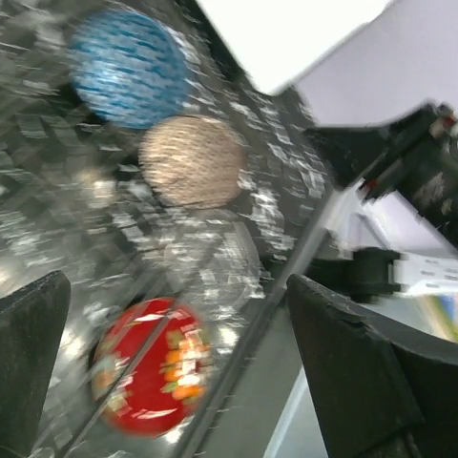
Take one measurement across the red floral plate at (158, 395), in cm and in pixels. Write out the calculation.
True size ≈ 15.8 cm
Opposite edges: (106, 414), (199, 320)
Size in pixels = √((199 − 106)² + (414 − 320)²) = 132 px
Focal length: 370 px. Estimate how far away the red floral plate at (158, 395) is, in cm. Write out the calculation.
Depth = focal length × true size / size in pixels = 370 × 15.8 / 132 = 44.3 cm
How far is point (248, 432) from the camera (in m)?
0.532
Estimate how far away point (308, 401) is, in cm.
62.1
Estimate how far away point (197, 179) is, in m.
0.444
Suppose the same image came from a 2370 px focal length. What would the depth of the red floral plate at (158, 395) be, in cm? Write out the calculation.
Depth = focal length × true size / size in pixels = 2370 × 15.8 / 132 = 283.7 cm
